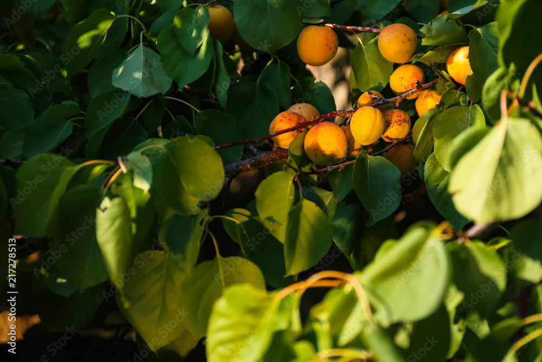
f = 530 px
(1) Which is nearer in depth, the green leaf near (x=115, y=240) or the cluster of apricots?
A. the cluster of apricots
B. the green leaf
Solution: B
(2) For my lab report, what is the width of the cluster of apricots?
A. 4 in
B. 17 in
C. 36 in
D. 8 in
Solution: D
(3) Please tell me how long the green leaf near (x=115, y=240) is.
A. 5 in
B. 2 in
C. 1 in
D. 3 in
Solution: D
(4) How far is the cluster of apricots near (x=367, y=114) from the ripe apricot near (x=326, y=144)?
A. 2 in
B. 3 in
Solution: A
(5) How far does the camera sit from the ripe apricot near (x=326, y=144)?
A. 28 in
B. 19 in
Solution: B
